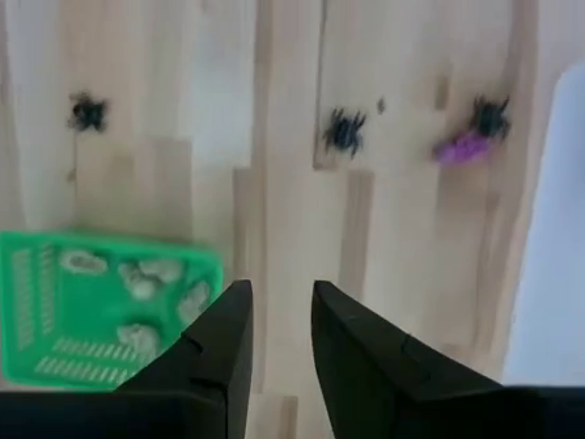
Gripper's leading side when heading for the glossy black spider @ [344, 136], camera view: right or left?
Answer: Right.
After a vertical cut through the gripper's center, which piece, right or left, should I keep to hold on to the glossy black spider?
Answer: Right.
